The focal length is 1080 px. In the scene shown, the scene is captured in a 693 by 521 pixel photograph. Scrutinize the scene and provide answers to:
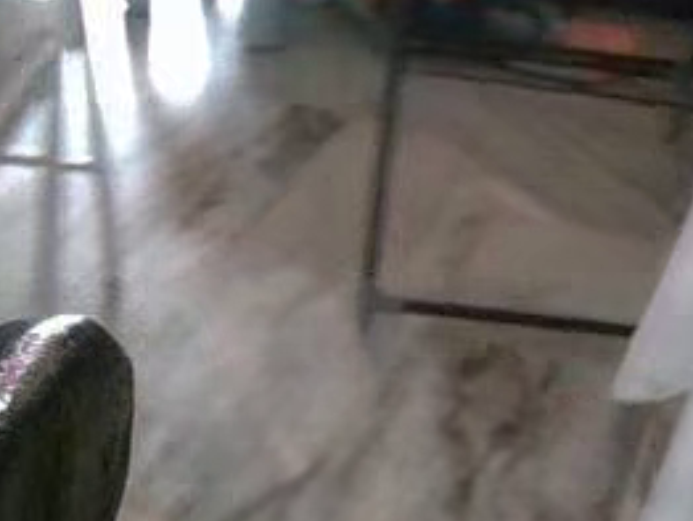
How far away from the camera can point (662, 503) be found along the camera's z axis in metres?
0.767

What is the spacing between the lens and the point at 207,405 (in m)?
1.202

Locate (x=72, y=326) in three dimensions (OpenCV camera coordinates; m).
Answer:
(-0.024, 0.006, 0.097)

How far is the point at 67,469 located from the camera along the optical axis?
0.086 metres

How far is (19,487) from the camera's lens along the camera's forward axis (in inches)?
2.99

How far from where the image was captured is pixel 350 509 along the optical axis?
109.7 centimetres

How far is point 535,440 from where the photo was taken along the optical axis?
3.948 feet

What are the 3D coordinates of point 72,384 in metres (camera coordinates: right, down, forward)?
(-0.022, 0.010, 0.089)

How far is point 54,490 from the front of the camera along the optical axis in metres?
0.083

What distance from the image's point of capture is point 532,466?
1169 mm

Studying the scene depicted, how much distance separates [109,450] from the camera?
0.099m
